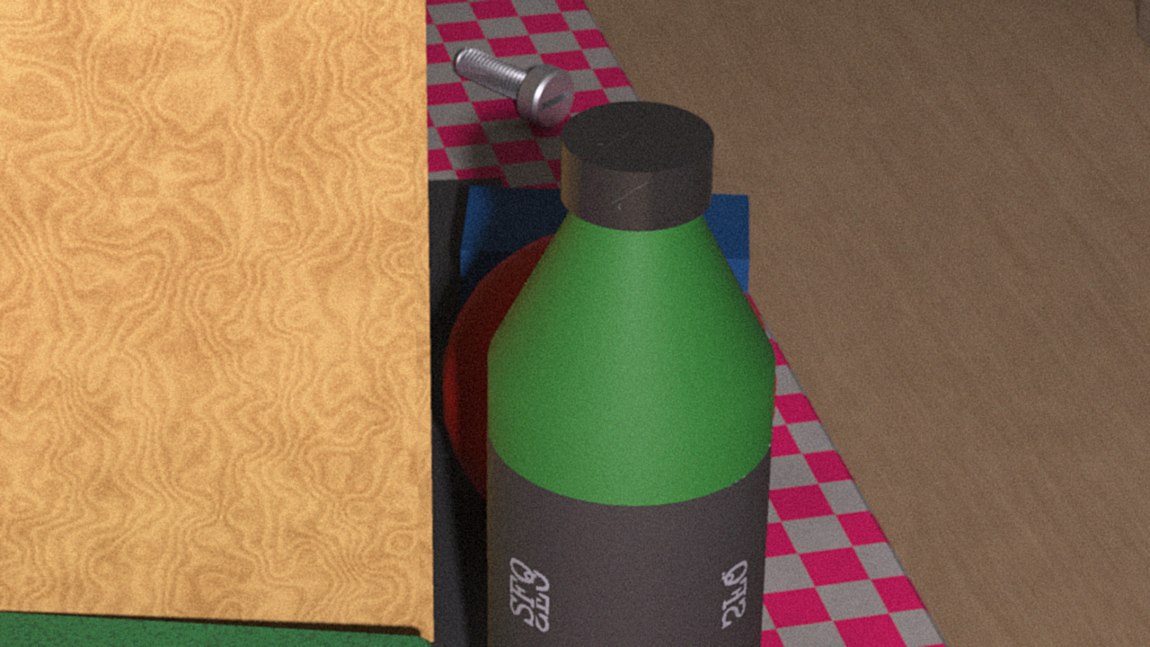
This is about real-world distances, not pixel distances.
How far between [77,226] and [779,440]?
0.23 metres

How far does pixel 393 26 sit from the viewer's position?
2.168 ft

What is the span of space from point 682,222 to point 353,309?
0.362 ft

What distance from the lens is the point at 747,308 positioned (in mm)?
633

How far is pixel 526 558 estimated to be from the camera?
2.108 feet

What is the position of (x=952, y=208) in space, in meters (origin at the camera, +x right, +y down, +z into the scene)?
(0.267, -0.081, 2.218)

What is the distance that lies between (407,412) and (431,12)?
35.8 cm

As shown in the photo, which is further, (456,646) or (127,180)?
(456,646)

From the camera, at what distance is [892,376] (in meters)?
2.03

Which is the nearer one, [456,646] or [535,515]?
[535,515]

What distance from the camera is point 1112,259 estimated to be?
2159 millimetres

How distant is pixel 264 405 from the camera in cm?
70.4

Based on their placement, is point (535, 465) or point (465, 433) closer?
point (535, 465)

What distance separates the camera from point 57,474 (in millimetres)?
706

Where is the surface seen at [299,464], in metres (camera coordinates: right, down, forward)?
(-0.063, 0.032, 0.714)

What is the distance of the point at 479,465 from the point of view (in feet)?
2.48

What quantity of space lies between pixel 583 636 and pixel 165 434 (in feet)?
0.39
